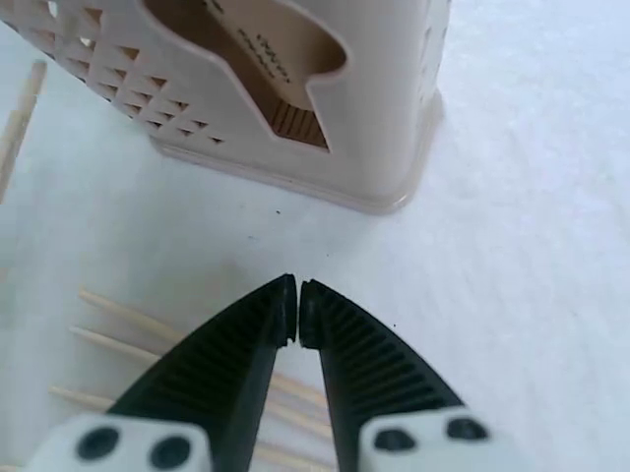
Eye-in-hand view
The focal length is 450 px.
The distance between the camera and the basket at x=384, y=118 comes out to 5.0 inches.
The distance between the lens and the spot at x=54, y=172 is 10.1 inches.
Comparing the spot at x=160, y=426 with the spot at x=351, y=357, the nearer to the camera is the spot at x=160, y=426.
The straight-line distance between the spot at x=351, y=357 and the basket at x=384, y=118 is 2.6 inches.
